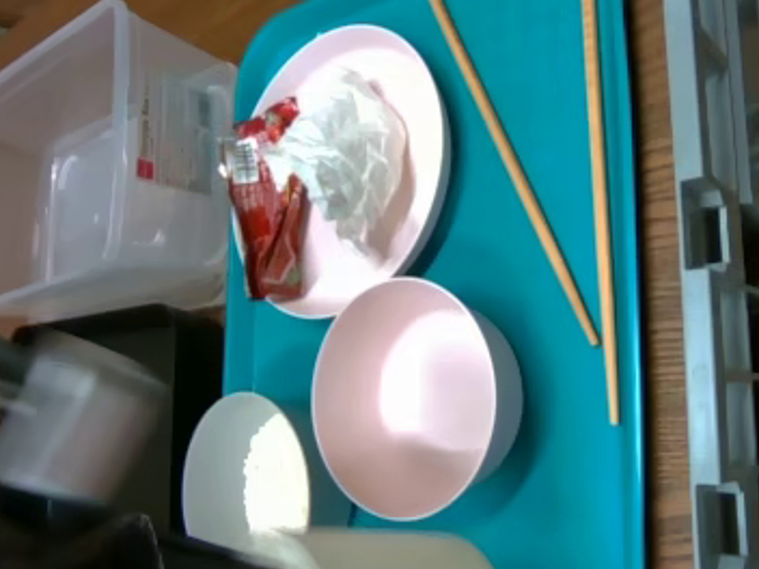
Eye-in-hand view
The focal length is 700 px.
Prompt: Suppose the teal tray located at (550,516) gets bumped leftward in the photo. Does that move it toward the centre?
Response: yes

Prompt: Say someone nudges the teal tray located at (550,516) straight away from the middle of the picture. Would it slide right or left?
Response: right

